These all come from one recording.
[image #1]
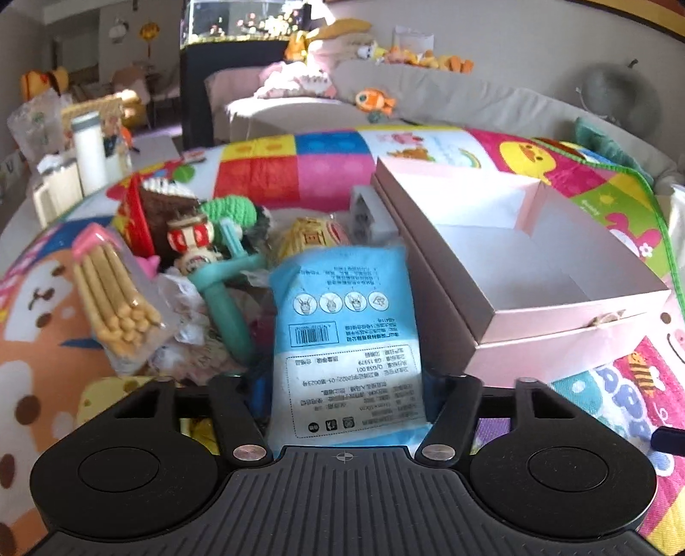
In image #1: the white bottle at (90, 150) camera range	0.438 metres
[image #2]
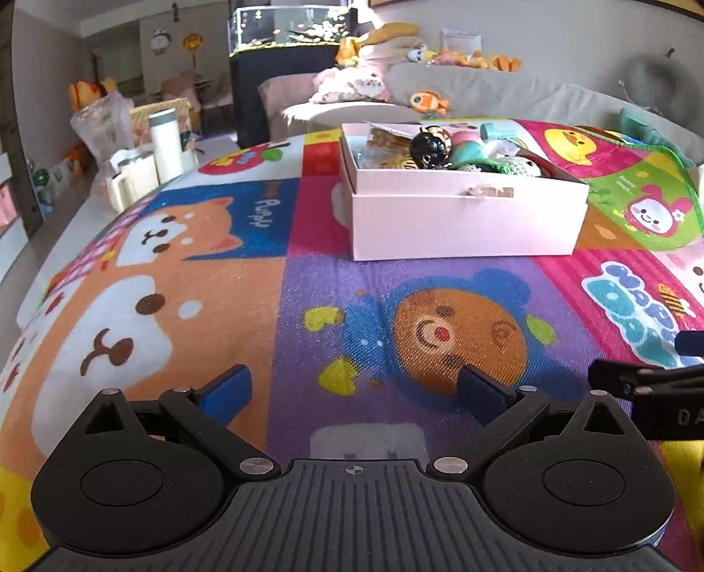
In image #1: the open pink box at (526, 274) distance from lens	0.262 metres
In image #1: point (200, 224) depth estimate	0.184 metres
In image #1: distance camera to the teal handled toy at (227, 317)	0.157 metres
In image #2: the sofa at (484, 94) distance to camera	1.199 metres
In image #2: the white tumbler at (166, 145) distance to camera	0.576 metres
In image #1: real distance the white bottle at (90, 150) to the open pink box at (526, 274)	0.732 metres
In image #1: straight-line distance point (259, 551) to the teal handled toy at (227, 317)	0.133 metres
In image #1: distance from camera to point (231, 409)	0.076 metres
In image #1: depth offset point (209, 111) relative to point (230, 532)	1.810 metres
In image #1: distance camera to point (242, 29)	1.734 metres
